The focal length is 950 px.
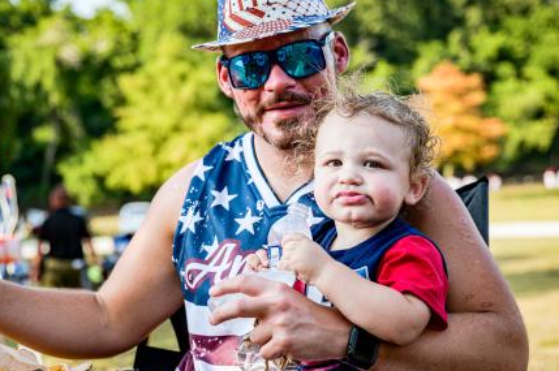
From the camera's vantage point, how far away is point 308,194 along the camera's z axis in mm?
2273

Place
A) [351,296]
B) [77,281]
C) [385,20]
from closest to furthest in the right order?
[351,296], [77,281], [385,20]

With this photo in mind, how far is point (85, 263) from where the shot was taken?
10.5 meters

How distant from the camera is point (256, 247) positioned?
89.2 inches

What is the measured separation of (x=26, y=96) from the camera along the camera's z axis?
26.8m

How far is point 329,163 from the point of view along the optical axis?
2.00 m

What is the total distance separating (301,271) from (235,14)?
86cm

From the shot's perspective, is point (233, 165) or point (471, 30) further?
point (471, 30)

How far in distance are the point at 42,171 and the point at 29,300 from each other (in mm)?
51918

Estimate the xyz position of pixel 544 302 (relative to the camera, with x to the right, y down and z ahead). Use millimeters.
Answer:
(2738, 1216, 9922)

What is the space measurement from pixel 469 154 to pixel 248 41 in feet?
178

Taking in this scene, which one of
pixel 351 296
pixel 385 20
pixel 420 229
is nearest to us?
pixel 351 296

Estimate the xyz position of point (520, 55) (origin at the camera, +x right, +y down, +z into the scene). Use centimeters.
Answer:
(1403, -758, 5610)

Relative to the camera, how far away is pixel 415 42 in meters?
57.1

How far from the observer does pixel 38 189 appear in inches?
2031

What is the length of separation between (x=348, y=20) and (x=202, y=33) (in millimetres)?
8898

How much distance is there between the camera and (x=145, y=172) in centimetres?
4800

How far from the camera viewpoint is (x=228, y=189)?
2.41 metres

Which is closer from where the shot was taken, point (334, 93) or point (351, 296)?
point (351, 296)

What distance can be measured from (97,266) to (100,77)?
41355 mm

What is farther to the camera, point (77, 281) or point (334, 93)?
point (77, 281)

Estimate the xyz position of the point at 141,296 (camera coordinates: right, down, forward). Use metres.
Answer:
(-0.37, 0.30, 2.53)

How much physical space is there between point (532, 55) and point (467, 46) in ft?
12.8
